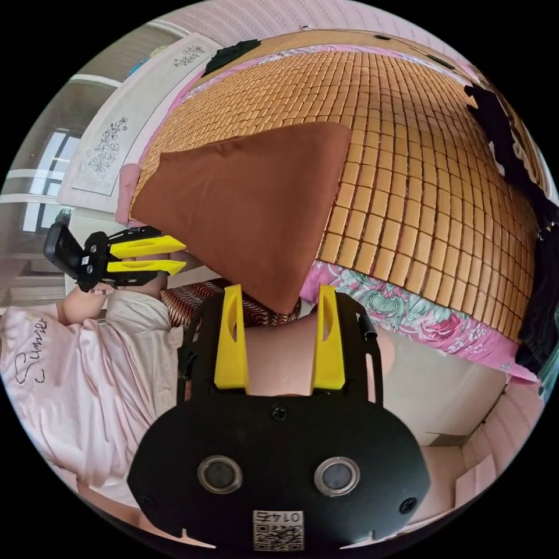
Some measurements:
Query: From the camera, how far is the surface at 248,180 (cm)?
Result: 27.9 centimetres.
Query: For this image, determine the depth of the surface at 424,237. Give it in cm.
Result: Estimated at 17.3 centimetres.
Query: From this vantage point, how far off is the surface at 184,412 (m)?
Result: The depth is 0.041 metres.
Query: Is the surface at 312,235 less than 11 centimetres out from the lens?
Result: Nope.
